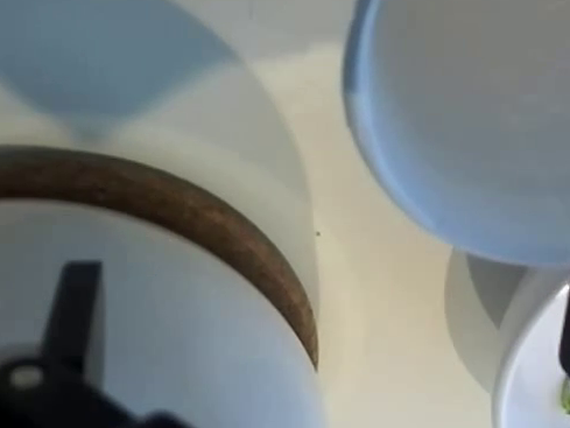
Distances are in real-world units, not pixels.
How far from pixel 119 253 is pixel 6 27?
0.078 m

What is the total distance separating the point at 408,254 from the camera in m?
0.307

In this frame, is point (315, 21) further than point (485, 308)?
No

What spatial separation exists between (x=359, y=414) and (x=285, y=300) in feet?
0.267

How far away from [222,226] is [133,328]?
7.1 centimetres

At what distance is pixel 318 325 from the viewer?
0.327 metres

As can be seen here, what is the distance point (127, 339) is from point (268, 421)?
4.7 centimetres

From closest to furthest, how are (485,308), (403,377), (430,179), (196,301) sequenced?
(430,179)
(196,301)
(485,308)
(403,377)

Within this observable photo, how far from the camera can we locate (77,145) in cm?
27.7

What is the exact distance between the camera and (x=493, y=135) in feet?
0.561

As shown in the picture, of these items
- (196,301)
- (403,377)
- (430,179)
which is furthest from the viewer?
(403,377)

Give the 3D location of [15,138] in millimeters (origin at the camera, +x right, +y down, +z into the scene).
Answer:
(-89, -25, 274)

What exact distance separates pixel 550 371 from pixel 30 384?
0.250 m

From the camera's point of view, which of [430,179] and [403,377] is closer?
[430,179]

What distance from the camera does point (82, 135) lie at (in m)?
0.274

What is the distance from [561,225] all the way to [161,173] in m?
0.153

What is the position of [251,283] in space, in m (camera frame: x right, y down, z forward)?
(-0.012, 0.024, 0.295)

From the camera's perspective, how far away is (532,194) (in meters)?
0.162

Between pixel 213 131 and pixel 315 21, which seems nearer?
pixel 315 21

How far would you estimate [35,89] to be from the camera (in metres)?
0.263

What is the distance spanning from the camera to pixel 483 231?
0.153 m

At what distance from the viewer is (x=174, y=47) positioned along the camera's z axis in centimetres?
25.6

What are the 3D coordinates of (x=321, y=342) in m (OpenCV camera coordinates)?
(0.013, 0.049, 0.333)
